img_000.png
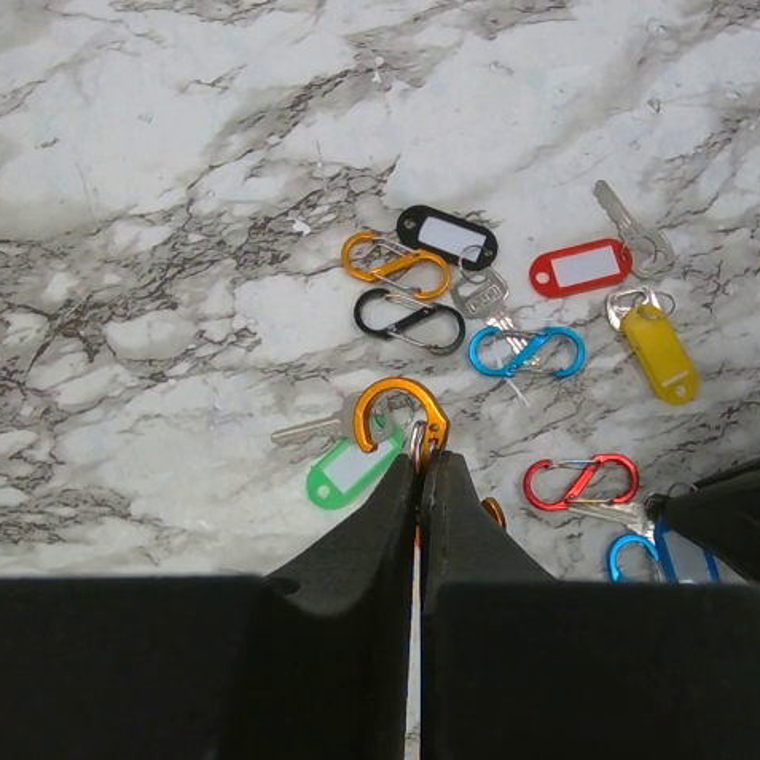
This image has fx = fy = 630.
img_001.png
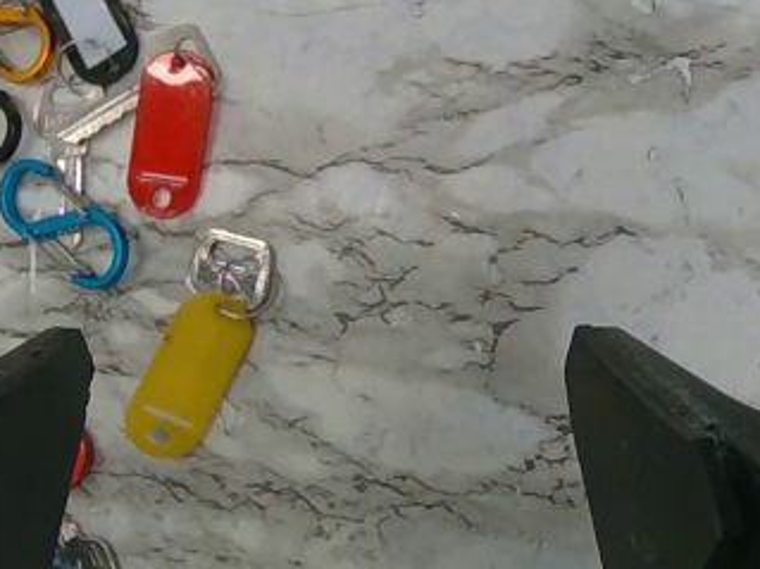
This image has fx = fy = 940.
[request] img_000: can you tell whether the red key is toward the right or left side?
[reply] Right.
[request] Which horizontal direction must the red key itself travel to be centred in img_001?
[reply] Right.
